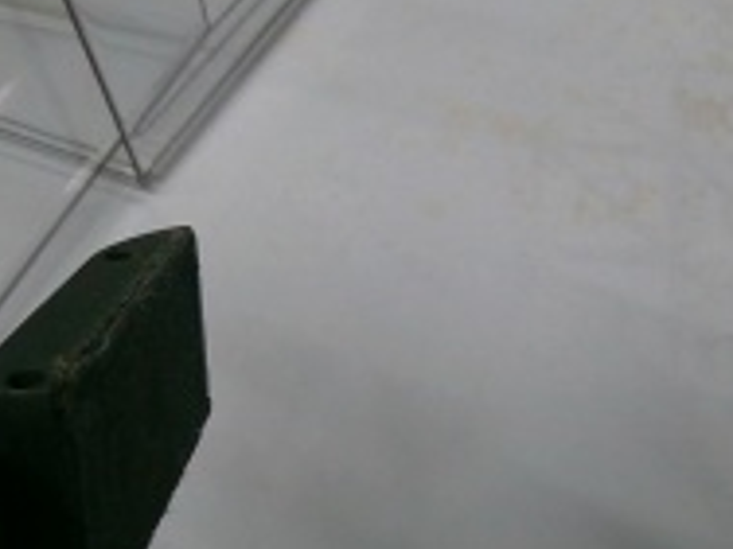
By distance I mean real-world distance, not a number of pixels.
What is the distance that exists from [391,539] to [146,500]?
0.05 metres

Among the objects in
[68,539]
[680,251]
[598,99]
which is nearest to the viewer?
[68,539]

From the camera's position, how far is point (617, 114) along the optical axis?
0.563 feet

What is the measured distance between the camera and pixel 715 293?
145mm

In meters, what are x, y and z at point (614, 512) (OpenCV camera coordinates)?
(0.037, 0.035, 0.125)

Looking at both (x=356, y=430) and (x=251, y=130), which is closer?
(x=356, y=430)

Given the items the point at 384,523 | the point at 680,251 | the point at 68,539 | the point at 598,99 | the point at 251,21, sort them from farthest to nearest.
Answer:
the point at 251,21 → the point at 598,99 → the point at 680,251 → the point at 384,523 → the point at 68,539

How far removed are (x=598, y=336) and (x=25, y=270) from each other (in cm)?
10.5

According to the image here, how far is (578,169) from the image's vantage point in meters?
0.16

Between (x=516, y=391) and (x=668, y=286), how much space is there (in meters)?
0.03

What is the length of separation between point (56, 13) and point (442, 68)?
0.10 metres

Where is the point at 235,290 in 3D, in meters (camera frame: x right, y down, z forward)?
(-0.023, 0.003, 0.155)

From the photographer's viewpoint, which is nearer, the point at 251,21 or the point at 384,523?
the point at 384,523

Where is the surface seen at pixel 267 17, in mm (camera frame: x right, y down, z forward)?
(-23, -60, 196)

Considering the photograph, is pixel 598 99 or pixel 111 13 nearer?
pixel 598 99

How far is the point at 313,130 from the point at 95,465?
115 mm

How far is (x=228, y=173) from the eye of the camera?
17.1 cm

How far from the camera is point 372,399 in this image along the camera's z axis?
0.457 ft

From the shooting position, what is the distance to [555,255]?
0.15 meters

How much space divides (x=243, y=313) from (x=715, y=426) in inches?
3.19

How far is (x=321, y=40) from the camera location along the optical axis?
193 millimetres

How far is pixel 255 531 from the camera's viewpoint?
12.8cm

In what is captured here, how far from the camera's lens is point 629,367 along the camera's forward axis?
13.8 cm
